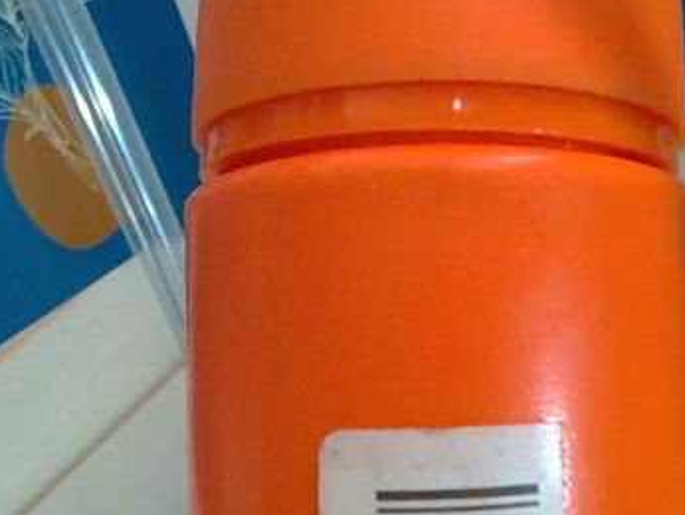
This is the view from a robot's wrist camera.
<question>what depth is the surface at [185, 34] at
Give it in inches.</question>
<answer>30.9</answer>
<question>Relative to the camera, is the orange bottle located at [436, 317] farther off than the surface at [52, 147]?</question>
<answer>no</answer>
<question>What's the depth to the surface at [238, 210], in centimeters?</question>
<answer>6.4</answer>
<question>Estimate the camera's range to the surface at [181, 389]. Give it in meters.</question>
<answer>0.810</answer>
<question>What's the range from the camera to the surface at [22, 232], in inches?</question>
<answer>29.4</answer>
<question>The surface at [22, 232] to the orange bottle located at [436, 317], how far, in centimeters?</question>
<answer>75.1</answer>
